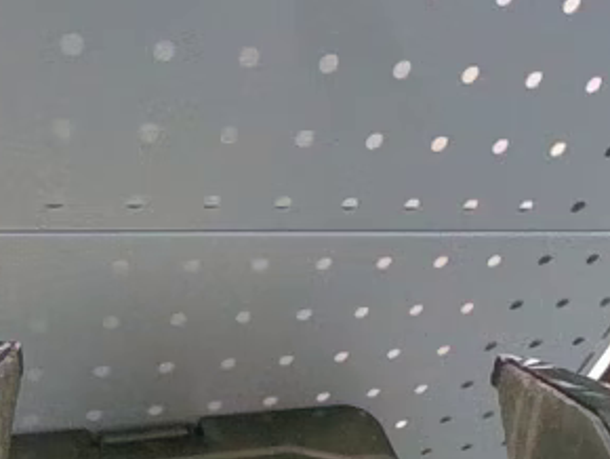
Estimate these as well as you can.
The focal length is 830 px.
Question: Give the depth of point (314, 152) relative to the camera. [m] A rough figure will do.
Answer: 0.27 m

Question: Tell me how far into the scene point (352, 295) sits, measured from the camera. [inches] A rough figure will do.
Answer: 12 in

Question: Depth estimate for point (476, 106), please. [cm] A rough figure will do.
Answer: 28 cm

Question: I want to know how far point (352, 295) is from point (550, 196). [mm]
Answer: 81 mm

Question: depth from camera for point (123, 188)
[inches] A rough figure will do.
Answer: 10 in

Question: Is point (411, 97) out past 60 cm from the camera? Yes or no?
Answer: No

